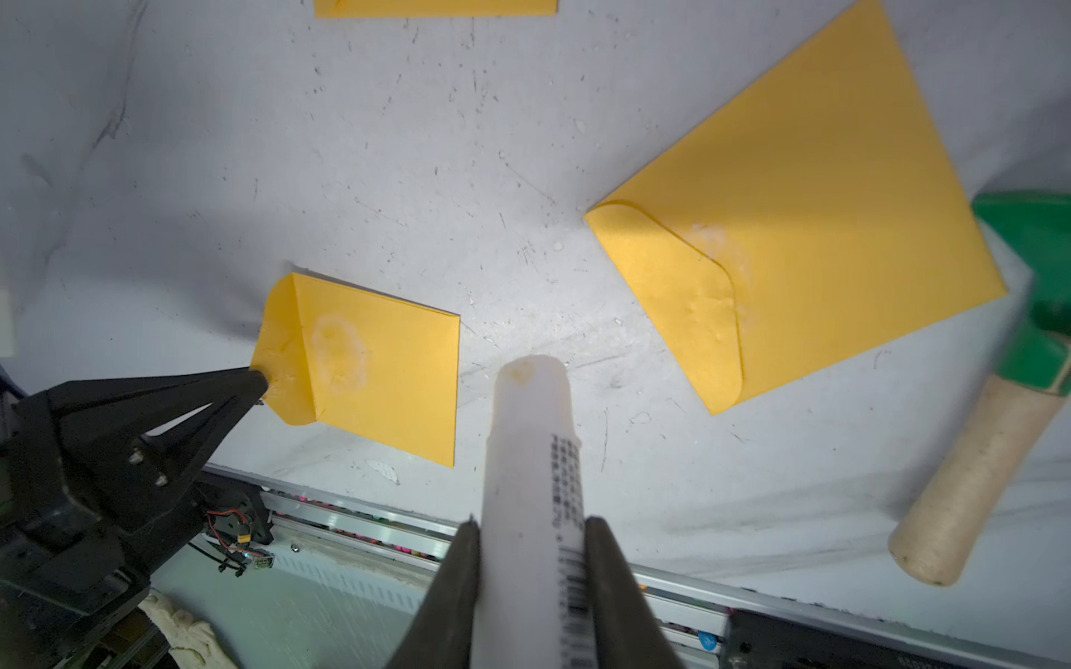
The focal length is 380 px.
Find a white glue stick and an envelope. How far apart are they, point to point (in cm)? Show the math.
White glue stick: at (533, 628), depth ≈ 6.5 cm
Envelope: at (794, 242), depth ≈ 14.7 cm
Gap across the image ≈ 13.0 cm
Depth gap = 14.7 - 6.5 = 8.2 cm
Straight-line distance = sqrt(gap across the image^2 + depth gap^2) = sqrt(13.0^2 + 8.2^2) = 15.4 cm
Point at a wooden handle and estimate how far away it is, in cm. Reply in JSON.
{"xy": [931, 542], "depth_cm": 15.5}
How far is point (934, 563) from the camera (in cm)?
15.5
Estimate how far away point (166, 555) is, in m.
0.359
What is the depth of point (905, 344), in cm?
15.1
